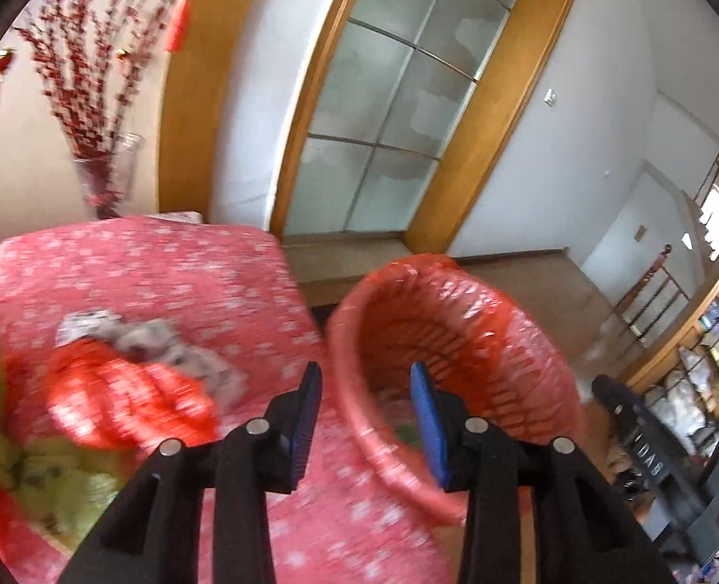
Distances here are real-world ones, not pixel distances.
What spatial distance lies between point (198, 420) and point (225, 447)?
77mm

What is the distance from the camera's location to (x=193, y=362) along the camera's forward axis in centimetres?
16.2

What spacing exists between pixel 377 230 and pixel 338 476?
1.626 meters

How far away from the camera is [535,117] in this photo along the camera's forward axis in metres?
1.166

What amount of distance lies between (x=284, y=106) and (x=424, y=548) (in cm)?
89.7

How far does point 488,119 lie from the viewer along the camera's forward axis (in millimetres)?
1190

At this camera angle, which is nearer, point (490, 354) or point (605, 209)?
point (490, 354)

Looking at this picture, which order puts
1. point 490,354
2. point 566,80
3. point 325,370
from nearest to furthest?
point 325,370 → point 490,354 → point 566,80

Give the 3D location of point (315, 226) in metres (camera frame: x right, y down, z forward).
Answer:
(-0.222, -0.328, 1.469)

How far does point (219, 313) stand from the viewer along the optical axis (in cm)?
21.5

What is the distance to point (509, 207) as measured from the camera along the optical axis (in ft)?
5.489

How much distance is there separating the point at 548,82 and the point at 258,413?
1.751m

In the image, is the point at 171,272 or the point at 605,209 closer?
the point at 171,272

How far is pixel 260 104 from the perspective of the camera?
645 mm

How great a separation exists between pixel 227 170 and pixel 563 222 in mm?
2910

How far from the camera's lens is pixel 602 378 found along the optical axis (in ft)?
0.542

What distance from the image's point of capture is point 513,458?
59 millimetres

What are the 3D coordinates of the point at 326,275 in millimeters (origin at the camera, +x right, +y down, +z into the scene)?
(-154, -78, 1387)

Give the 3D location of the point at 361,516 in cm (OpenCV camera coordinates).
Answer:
(0.1, 13.5, 14.3)

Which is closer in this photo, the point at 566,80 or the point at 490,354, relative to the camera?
the point at 490,354

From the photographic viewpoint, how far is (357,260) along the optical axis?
154.9cm

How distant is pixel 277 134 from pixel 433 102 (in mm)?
893

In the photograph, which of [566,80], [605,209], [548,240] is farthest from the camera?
[605,209]
